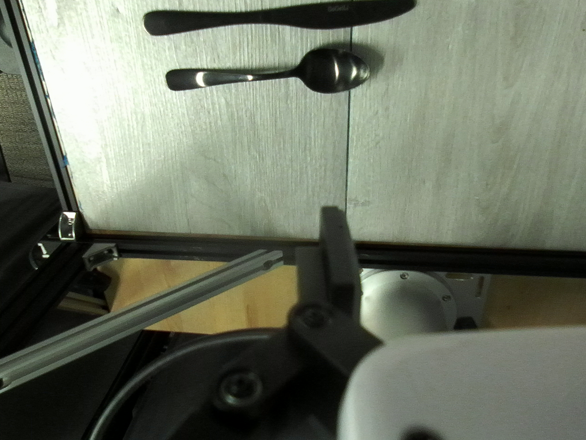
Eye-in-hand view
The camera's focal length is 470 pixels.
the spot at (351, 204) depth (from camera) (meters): 0.511
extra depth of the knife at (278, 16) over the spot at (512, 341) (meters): 0.340
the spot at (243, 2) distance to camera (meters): 0.422
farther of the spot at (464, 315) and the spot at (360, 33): spot at (464, 315)
